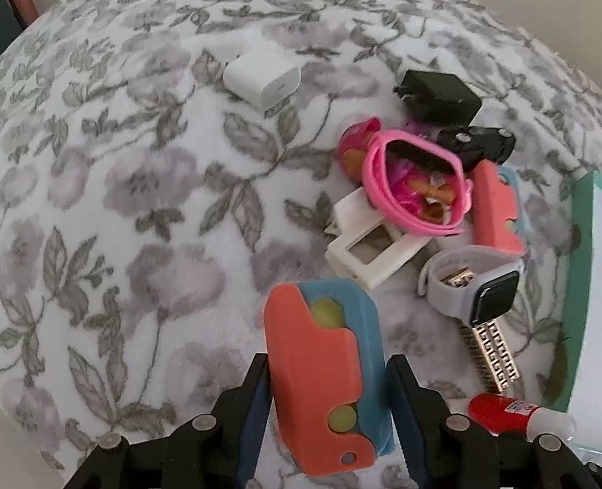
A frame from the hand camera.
What depth would a depth sensor at the camera report for the surface at (553, 414)?
100 mm or so.
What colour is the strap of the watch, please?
White or light grey
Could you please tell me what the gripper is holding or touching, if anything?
The gripper is holding an orange-and-blue block with rounded corners.
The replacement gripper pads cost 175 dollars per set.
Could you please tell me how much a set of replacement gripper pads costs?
A set of replacement gripper pads costs 175 dollars.
which is nearer, the surface at (118, 313) or the orange-and-blue block at (323, 377)
The closer one is the orange-and-blue block at (323, 377).
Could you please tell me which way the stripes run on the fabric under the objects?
It isn't striped; it has a floral pattern.
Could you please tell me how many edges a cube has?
Twelve edges
